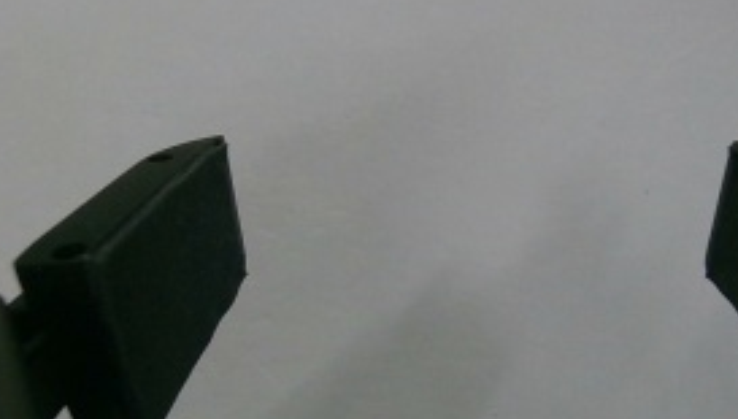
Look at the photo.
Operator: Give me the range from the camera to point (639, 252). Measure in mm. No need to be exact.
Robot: 138 millimetres.
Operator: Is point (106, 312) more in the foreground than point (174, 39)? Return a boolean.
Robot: True
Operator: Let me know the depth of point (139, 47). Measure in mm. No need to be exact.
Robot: 191 millimetres.
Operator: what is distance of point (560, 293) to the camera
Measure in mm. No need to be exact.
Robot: 136 millimetres.
